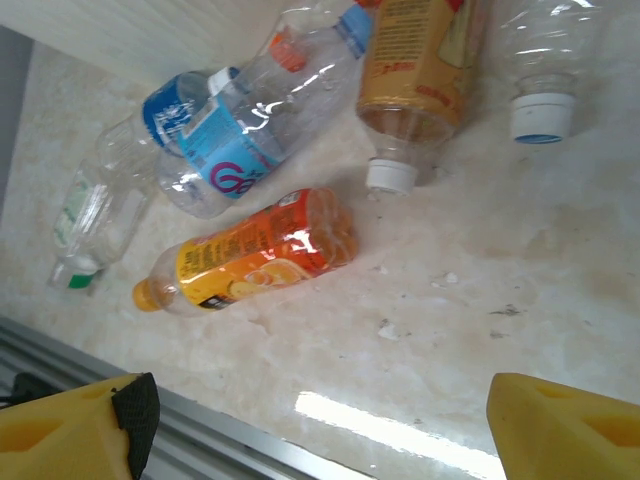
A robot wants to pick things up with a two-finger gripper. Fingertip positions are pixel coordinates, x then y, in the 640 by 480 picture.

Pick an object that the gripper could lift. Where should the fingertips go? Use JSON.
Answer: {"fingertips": [[219, 225], [234, 320]]}

